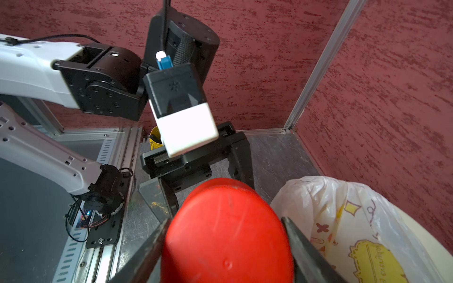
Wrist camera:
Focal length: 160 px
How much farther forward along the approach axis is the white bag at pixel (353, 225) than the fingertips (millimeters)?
roughly 113 mm
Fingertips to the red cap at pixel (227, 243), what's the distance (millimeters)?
roughly 25 mm
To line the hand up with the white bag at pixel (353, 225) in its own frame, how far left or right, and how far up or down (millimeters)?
right by 211 mm / down by 148 mm
